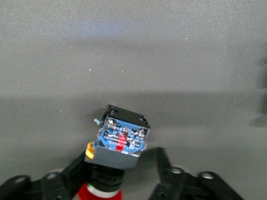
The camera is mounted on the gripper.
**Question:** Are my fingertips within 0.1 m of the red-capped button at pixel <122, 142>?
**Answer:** Yes.

